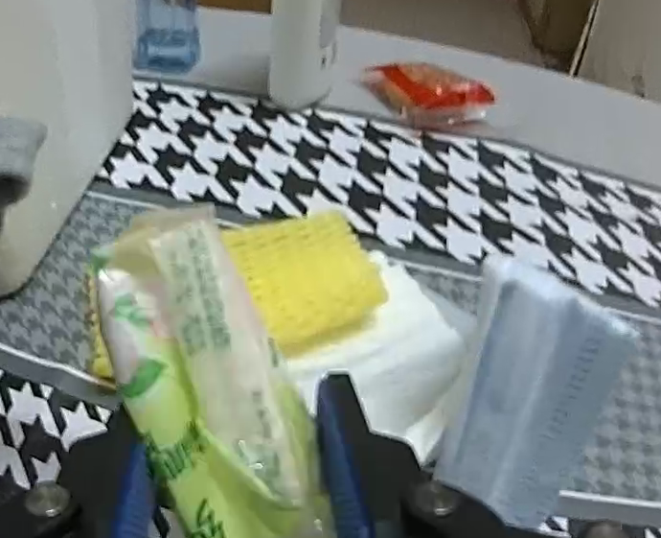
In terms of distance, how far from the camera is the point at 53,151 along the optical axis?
0.756 feet

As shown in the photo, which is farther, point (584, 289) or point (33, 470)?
point (584, 289)

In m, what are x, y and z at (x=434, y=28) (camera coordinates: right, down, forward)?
(0.527, -1.134, 2.623)

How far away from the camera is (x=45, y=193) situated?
0.229 meters

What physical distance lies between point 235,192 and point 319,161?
0.185 ft

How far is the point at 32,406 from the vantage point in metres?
0.192

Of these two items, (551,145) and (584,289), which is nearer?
(584,289)

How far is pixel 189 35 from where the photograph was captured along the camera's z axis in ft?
1.275

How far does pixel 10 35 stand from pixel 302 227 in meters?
0.142

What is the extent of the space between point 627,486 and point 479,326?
0.110 metres

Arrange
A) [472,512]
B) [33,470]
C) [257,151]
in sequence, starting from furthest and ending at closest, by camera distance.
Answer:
[257,151] → [33,470] → [472,512]

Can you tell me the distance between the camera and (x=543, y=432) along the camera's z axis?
0.514 ft

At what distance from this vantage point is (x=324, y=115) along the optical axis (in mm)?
368

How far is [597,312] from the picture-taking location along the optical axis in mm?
147

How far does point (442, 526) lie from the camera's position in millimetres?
77

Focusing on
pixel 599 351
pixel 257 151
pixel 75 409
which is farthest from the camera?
pixel 257 151

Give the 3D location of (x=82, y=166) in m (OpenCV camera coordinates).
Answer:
(-0.122, -0.051, 0.270)

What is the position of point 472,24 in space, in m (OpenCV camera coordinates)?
(0.753, -1.211, 2.735)

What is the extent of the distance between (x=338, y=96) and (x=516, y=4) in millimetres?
3305

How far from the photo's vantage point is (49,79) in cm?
21.4

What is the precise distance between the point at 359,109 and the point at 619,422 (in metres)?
0.252

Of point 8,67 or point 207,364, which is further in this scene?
point 8,67

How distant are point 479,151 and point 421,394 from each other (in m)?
0.195
